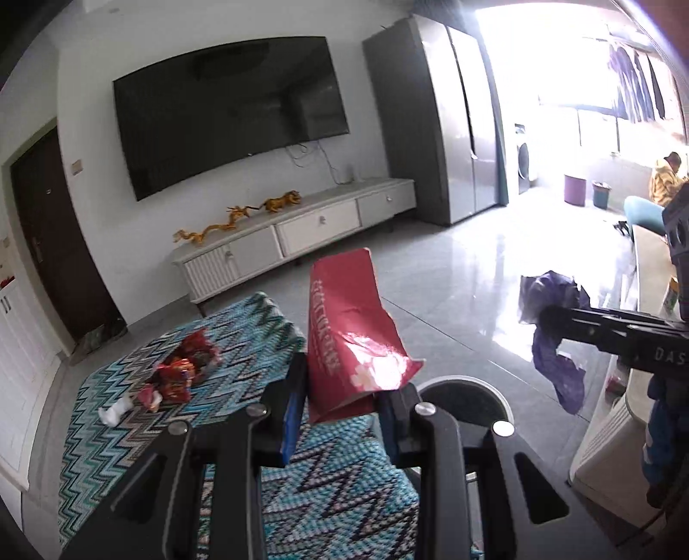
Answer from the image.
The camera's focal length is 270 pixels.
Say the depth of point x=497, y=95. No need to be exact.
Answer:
From the viewpoint of this photo, point x=497, y=95 is 166 cm away.
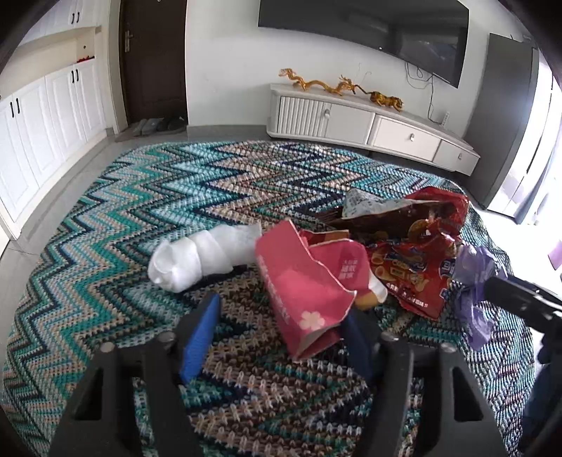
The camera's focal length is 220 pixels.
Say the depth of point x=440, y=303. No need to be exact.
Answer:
From the viewpoint of this photo, point x=440, y=303 is 12 cm away.
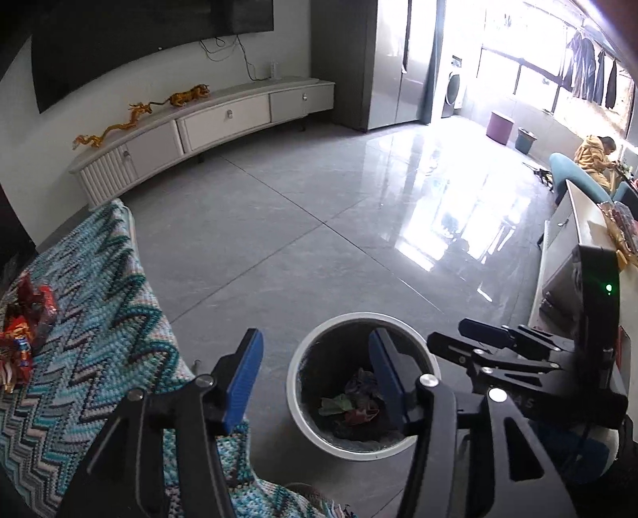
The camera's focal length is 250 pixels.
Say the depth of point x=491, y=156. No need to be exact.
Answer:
From the viewpoint of this photo, point x=491, y=156 is 179 cm away.
